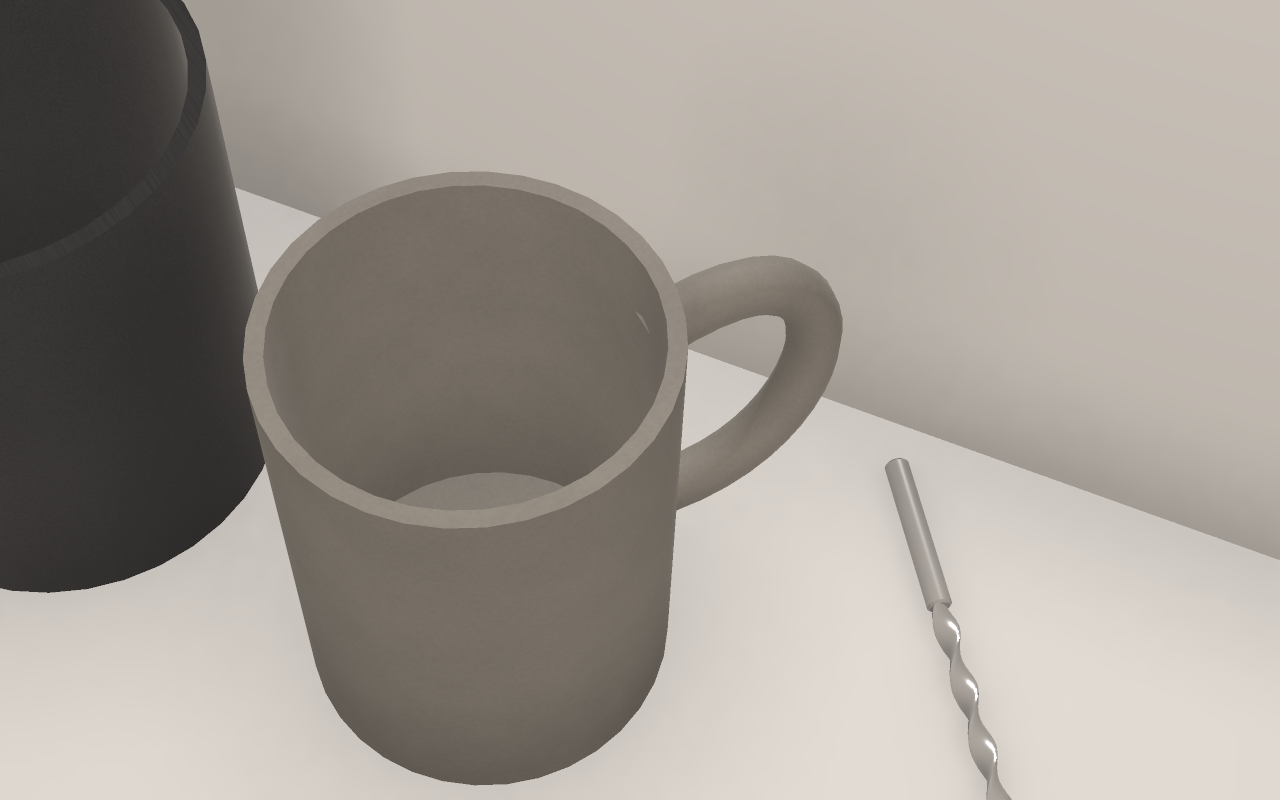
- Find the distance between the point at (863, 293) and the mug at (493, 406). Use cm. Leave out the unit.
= 7
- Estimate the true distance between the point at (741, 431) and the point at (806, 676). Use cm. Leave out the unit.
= 5
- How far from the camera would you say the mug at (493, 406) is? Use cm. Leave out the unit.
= 36
